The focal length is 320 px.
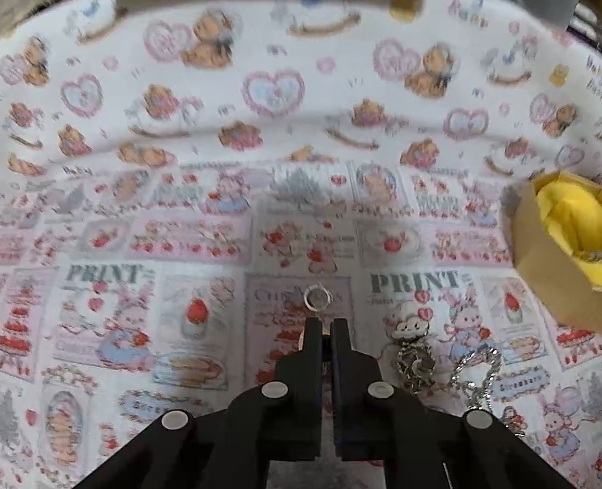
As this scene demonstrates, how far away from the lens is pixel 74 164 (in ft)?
0.678

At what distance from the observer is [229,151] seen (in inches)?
8.56

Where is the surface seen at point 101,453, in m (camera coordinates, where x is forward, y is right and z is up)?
(0.100, -0.093, -0.094)

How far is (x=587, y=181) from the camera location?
179 mm

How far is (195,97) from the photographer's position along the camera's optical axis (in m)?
0.174

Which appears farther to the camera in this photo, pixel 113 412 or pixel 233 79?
pixel 233 79

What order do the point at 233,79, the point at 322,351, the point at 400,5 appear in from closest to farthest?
the point at 322,351 → the point at 400,5 → the point at 233,79

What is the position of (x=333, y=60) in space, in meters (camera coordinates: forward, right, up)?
(0.161, 0.017, 0.106)

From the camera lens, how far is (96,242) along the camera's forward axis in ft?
0.560

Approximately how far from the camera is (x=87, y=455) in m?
0.099

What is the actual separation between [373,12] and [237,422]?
19.1cm

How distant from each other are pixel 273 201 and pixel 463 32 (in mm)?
160

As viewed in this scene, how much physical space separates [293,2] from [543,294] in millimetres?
226

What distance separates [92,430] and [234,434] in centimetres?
10.4

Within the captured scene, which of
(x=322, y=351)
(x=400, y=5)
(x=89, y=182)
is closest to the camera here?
(x=322, y=351)

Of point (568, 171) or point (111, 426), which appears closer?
point (111, 426)

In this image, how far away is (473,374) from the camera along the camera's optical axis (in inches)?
5.25

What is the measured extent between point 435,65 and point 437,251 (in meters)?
0.115

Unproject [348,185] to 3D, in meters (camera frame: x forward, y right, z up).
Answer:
(0.208, 0.031, 0.039)

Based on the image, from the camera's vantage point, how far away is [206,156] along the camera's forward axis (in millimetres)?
219

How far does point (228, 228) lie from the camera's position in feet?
0.590

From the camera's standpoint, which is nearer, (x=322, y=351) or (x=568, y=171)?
(x=322, y=351)

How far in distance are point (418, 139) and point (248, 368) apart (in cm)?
18.3
